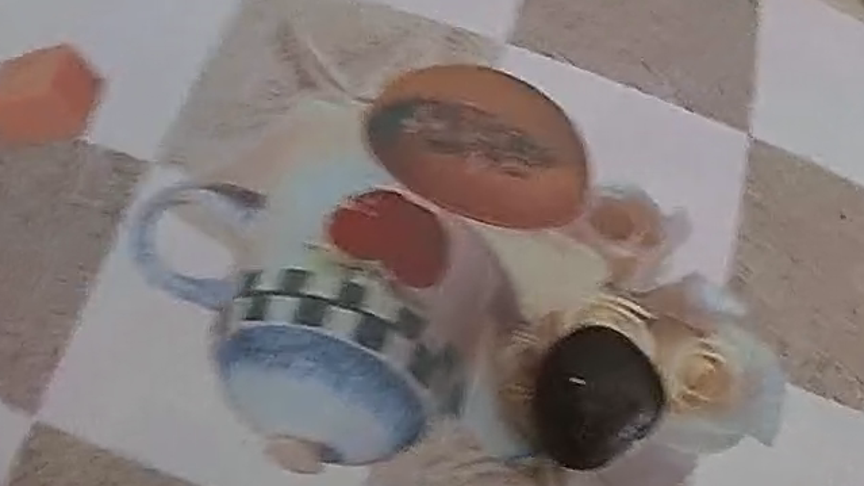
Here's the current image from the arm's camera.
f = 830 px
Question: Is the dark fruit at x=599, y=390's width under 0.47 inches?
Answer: no

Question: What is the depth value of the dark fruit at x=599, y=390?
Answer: Somewhere near 5.8 inches.

